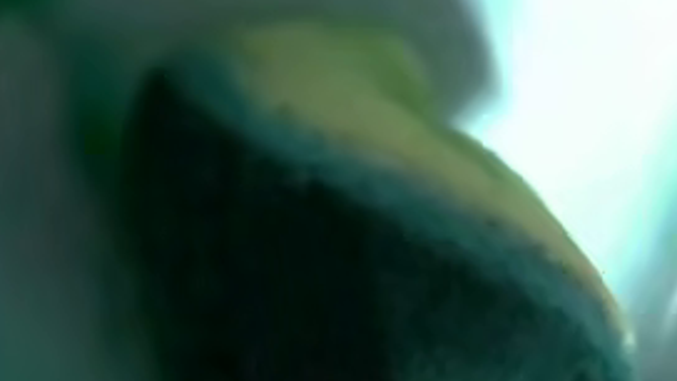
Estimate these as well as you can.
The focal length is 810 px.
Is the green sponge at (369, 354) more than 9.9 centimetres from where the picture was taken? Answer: No
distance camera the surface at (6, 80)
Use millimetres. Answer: Around 72 millimetres
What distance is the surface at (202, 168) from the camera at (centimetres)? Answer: Around 7.7 centimetres
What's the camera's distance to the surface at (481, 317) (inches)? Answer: Around 3.2 inches
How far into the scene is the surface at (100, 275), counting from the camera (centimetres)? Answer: Around 8.6 centimetres
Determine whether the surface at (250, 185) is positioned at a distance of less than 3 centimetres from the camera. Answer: No
